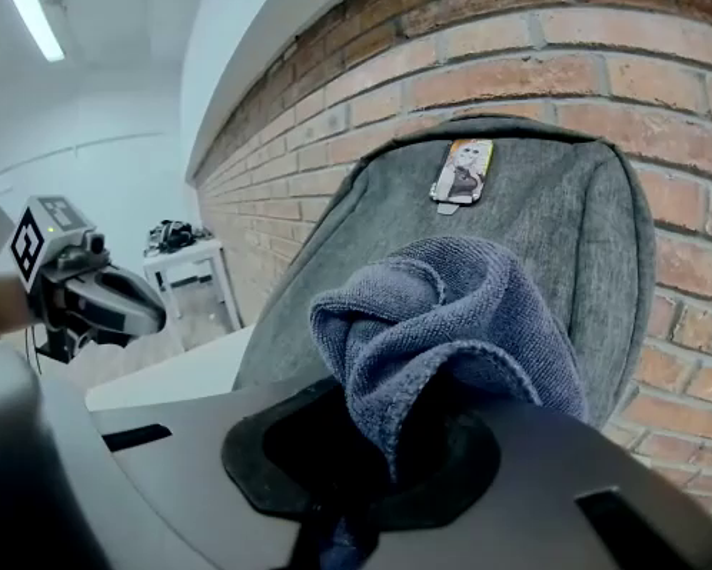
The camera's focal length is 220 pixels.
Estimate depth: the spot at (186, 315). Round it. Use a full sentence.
Measured from the camera, the spot at (186, 315) is 195 centimetres away.

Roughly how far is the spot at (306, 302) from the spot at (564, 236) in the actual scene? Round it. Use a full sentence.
A straight line from the spot at (306, 302) to the spot at (564, 236) would be 18 centimetres long.

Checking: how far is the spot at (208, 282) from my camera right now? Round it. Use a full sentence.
The depth of the spot at (208, 282) is 272 centimetres.

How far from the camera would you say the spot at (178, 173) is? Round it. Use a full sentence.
Looking through the camera, the spot at (178, 173) is about 218 centimetres away.

